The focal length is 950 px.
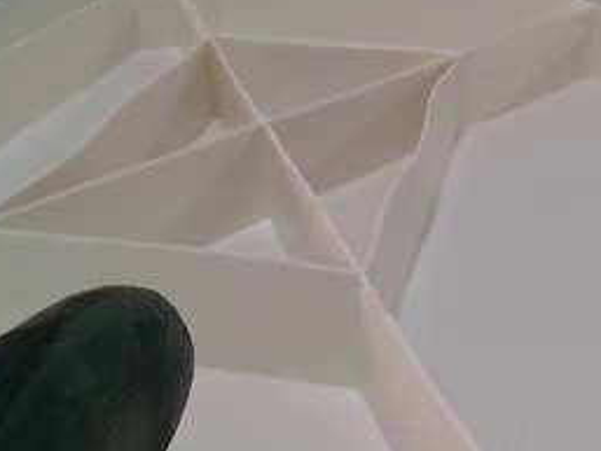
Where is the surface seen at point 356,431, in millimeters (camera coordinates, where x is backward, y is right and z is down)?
(-200, 12, 43)

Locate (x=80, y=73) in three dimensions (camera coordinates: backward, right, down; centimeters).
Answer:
(-39.7, -8.9, -6.3)

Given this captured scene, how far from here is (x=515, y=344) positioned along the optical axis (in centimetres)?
21.7

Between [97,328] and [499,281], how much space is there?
6.91 inches

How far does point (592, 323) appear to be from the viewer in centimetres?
22.5

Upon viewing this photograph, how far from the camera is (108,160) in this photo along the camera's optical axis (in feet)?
1.032

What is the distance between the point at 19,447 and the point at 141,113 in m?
0.274

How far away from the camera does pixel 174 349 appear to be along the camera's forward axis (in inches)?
3.81

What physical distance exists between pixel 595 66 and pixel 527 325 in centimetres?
20.2

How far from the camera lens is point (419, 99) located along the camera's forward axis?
33.5 centimetres

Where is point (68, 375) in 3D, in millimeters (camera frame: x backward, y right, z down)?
(-78, -18, 12)

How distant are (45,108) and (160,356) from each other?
0.292 metres

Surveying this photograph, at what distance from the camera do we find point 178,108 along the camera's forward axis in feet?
1.147

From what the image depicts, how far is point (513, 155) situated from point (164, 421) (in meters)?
0.246

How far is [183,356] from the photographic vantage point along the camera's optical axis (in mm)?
100

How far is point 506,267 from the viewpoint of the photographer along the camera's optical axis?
0.830ft

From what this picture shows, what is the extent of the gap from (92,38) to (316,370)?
254 millimetres

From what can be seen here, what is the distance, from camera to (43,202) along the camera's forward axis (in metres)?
0.251

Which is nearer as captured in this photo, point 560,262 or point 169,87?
point 560,262
